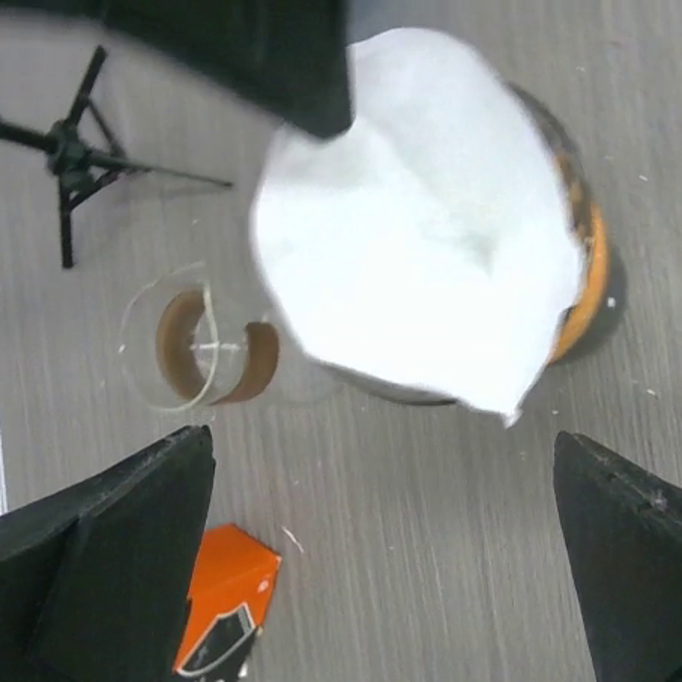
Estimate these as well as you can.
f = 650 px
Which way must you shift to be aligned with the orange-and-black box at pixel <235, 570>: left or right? left
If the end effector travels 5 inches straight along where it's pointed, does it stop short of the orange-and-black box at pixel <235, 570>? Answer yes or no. no
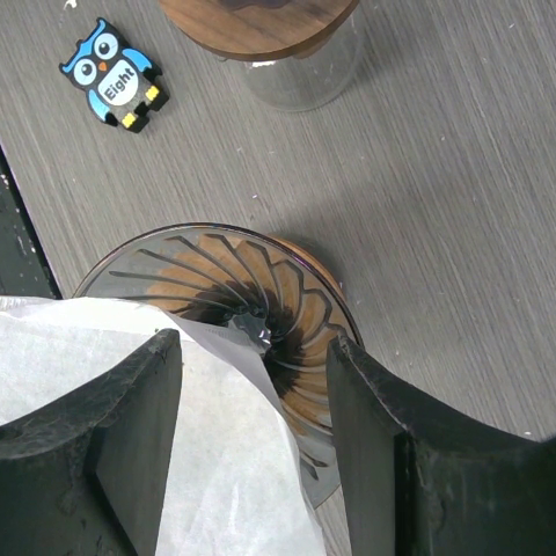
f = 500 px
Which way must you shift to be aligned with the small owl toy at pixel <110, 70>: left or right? left
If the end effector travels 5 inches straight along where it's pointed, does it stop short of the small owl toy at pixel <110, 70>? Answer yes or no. yes
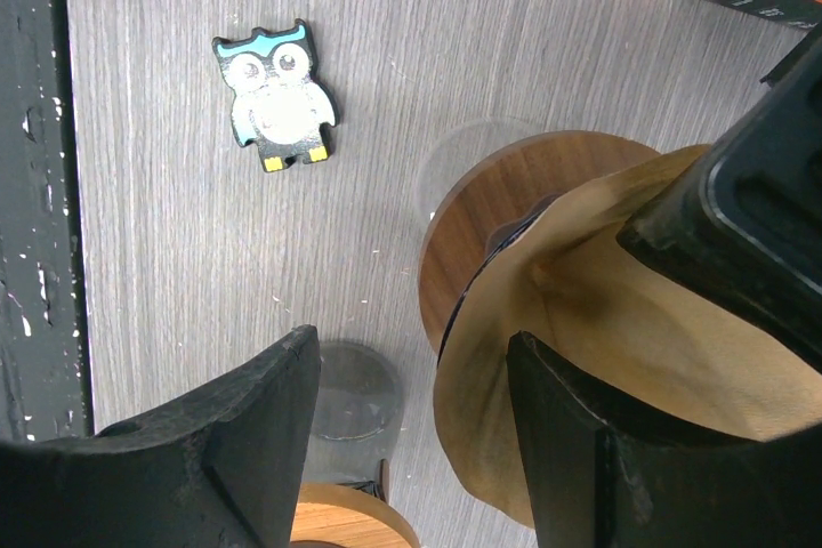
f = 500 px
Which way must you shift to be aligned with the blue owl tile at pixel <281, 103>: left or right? left
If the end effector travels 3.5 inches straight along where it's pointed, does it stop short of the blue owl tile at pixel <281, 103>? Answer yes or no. yes
